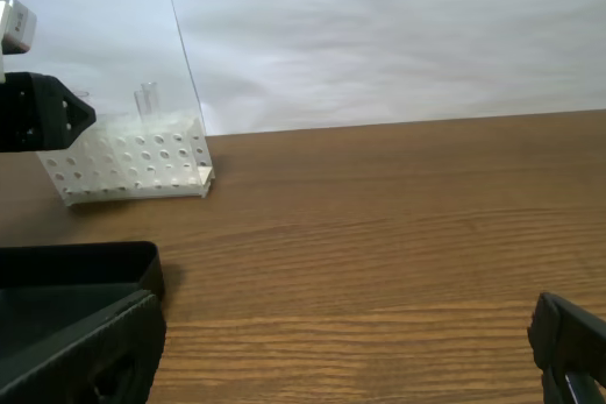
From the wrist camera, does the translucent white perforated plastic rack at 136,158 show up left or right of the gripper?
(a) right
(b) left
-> (b) left
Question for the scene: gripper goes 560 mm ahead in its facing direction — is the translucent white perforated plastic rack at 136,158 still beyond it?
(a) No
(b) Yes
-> (a) No
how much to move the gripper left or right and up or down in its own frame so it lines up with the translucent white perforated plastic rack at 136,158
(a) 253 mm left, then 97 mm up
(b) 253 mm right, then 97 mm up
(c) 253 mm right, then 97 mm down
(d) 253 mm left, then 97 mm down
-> (d) 253 mm left, then 97 mm down
